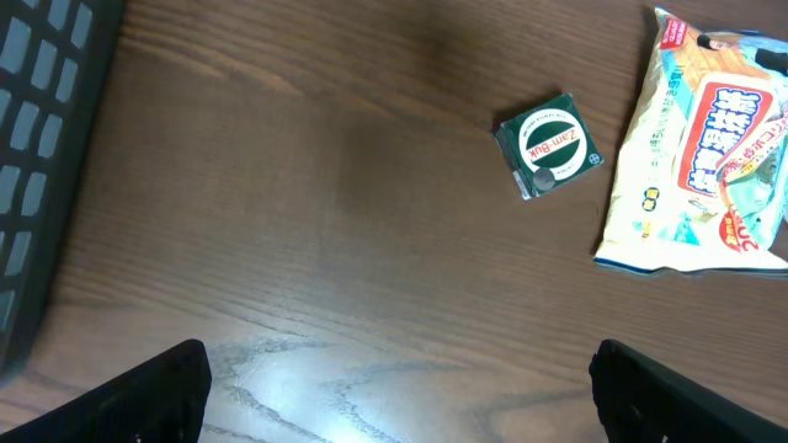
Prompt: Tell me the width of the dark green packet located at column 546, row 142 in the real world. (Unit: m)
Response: About 0.065 m.

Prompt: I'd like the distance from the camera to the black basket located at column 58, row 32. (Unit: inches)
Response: About 9.0 in.

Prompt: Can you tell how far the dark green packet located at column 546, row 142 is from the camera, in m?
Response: About 0.302 m.

